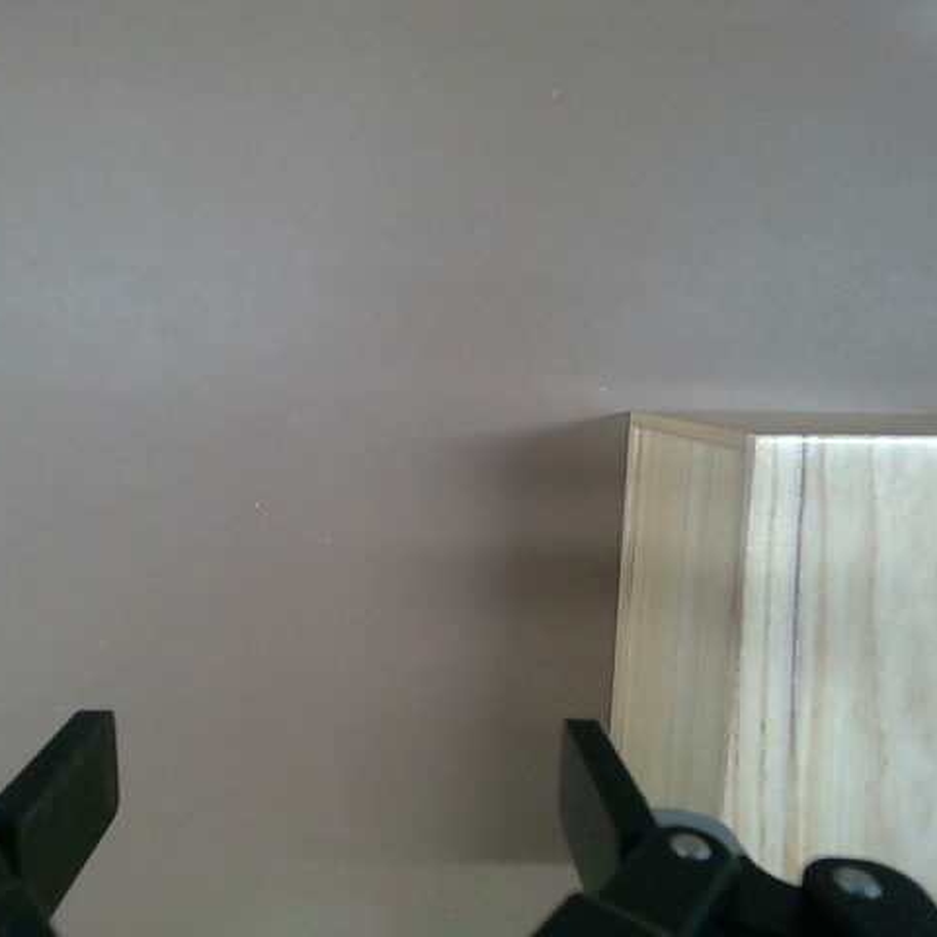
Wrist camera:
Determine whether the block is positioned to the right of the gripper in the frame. Yes
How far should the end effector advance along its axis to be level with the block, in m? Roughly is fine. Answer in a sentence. Counting only the direction the gripper points, the block is ahead of the jaw tips by 0.27 m.
